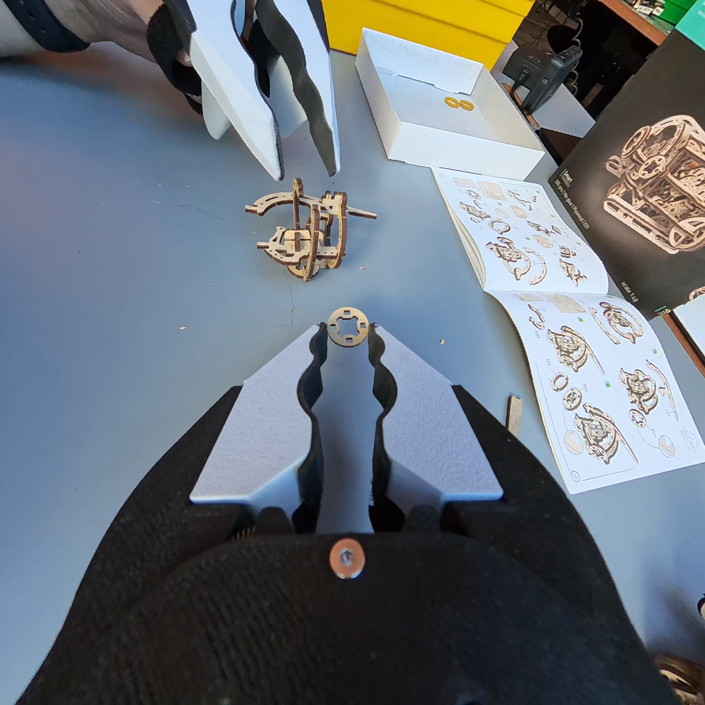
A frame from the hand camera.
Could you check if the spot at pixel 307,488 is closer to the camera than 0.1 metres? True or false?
true
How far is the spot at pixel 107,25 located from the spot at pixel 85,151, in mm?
82 millimetres
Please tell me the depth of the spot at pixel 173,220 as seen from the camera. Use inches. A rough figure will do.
8 inches
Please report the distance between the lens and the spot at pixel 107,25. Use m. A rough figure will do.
0.19 metres
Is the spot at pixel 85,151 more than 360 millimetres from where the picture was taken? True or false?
false
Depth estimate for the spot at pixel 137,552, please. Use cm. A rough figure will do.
5 centimetres
